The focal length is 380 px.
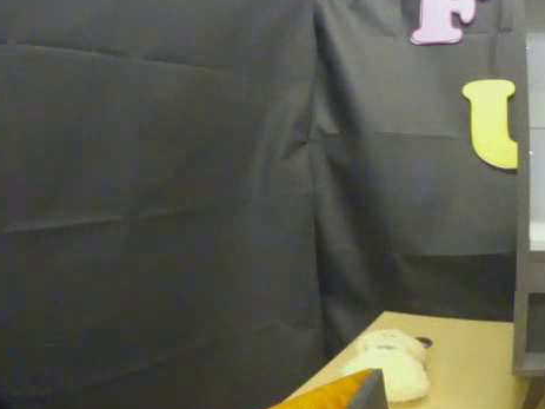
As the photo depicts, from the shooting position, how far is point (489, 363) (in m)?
0.59

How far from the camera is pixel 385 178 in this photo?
1.11 m

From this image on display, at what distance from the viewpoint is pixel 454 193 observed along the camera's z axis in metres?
0.99

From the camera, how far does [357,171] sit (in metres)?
1.16

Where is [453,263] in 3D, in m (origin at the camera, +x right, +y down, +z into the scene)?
(0.520, 0.208, 1.005)

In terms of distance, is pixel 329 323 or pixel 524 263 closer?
pixel 524 263

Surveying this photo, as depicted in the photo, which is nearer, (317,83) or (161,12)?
(161,12)

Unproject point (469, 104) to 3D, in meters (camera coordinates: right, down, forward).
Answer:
(0.599, -0.363, 1.021)

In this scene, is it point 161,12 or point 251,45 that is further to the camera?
point 251,45

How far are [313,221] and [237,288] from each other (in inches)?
14.56

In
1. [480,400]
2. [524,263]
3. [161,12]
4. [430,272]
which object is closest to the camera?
[524,263]

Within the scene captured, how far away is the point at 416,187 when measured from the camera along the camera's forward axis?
105.6 centimetres

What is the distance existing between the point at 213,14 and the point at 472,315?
1263mm

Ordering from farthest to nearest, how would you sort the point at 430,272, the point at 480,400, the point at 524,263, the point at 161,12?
1. the point at 430,272
2. the point at 161,12
3. the point at 480,400
4. the point at 524,263

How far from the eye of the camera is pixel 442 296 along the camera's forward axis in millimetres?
1031

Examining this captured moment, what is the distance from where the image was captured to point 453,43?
1.08 meters

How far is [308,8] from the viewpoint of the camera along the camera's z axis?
126.4 cm

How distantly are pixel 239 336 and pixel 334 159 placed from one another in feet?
2.22

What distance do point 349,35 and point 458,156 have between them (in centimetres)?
65.0

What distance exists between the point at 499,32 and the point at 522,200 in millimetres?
1034

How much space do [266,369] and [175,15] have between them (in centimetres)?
110.0

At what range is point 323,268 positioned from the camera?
3.980 ft

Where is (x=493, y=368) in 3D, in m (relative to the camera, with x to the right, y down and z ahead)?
(0.377, 0.375, 0.571)
